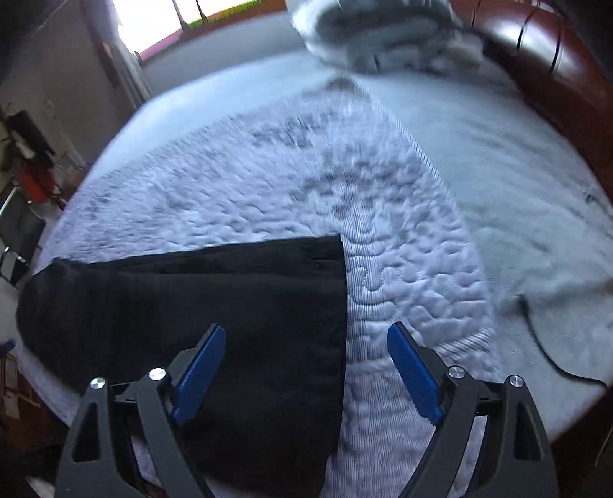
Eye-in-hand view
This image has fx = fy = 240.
How much depth separates the point at (x=360, y=223) from the point at (x=444, y=128)? Answer: Roughly 3.2 inches.
How much depth separates the point at (x=390, y=258) from the point at (x=400, y=205)? Answer: Roughly 1.3 inches.
How much depth separates the point at (x=454, y=104) from the point at (x=130, y=140)? Answer: Roughly 14.5 inches.
Camera distance of the hem at pixel (x=337, y=299)? Answer: Around 7.9 inches.
Find the depth of the point at (x=353, y=299). Answer: 8.0 inches, roughly.
